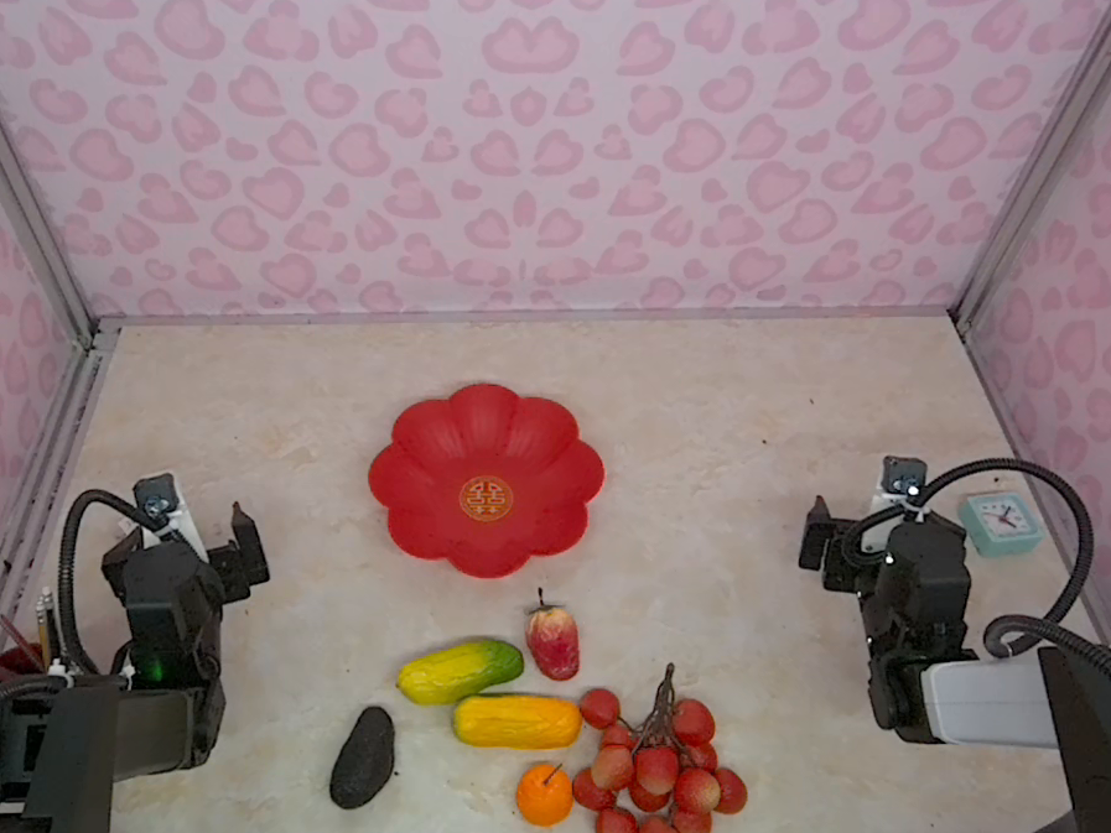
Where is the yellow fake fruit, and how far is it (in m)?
(483, 723), 0.852 m
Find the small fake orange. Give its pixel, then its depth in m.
(545, 795), 0.810 m
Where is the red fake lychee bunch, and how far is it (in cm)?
(654, 787), 79.7 cm
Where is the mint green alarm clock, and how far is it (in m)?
(998, 525), 1.001 m
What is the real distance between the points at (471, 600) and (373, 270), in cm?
46.6
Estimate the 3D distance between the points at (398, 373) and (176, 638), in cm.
53.7
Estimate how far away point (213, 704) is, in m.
0.72
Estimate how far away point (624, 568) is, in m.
1.00
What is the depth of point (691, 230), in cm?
117.1
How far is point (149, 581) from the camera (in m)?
0.71
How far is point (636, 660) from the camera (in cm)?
93.2
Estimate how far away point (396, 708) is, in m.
0.89
